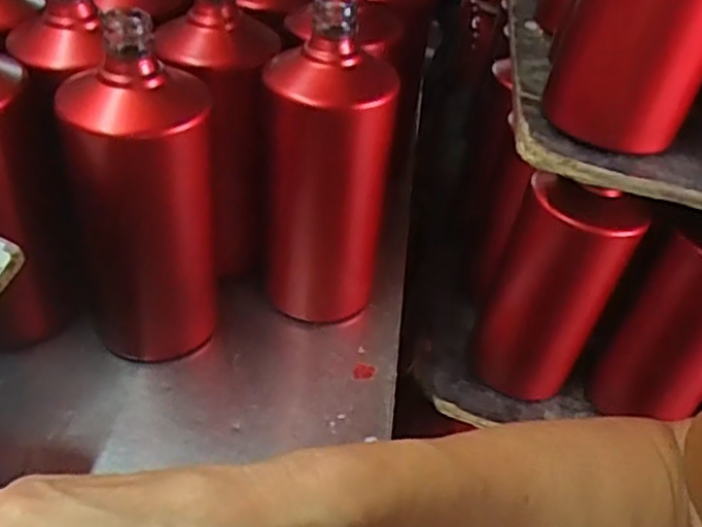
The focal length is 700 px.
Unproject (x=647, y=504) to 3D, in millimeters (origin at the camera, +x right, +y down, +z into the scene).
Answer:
(119, 97, 283)

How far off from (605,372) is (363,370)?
0.669 feet

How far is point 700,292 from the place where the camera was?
0.468 meters

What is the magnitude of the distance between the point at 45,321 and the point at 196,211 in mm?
125

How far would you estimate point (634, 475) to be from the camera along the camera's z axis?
11.23 inches

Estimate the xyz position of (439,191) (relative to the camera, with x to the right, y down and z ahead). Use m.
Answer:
(0.124, -0.101, 0.987)

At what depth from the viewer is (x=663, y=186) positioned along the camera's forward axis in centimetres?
40.3

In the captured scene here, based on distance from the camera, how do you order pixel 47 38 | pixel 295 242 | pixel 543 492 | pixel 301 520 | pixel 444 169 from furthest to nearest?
pixel 444 169 → pixel 295 242 → pixel 47 38 → pixel 543 492 → pixel 301 520

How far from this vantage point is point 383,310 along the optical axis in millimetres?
496

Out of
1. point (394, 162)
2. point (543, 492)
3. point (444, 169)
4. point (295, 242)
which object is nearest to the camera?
point (543, 492)

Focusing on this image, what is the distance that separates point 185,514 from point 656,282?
15.57 inches

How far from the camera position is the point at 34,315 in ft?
1.418

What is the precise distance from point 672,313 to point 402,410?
219mm

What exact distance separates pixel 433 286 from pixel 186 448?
31.6 centimetres

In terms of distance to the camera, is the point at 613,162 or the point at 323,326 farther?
the point at 323,326

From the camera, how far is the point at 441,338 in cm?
59.3

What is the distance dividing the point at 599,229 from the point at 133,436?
31.3 centimetres

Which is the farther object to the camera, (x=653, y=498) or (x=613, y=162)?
(x=613, y=162)

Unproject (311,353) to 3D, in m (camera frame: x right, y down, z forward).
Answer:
(-0.026, 0.060, 0.461)

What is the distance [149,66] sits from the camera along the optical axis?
35.1 cm

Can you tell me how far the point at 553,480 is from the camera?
0.268 meters

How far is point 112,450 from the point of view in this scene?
15.22 inches

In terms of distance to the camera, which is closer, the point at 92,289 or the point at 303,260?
the point at 92,289
